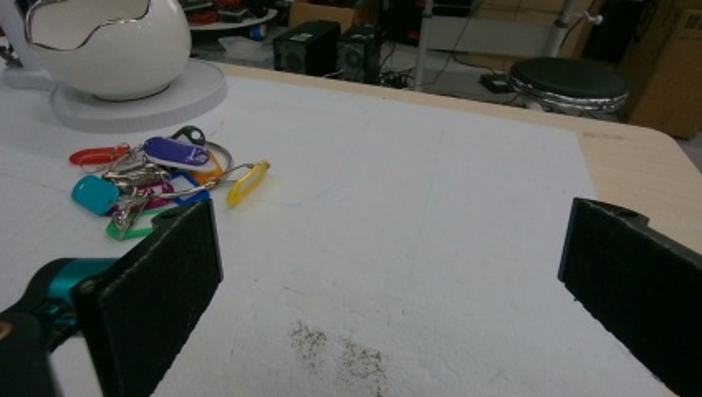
The depth at the point at (269, 331) is 0.178m.
The camera is separated from the point at (661, 90) by 1.599m.
The distance from the camera to the point at (350, 20) comes out to 2.312m.
From the look of it, the point at (351, 43) is 1.653m from the camera.
The point at (598, 189) lies at a distance from the point at (269, 331) of about 0.291m.
The distance separating the point at (345, 205) and the point at (351, 43) is roughly 1.571m.
Looking at the point at (598, 189) and the point at (345, 205), what sits nearer the lens is the point at (345, 205).
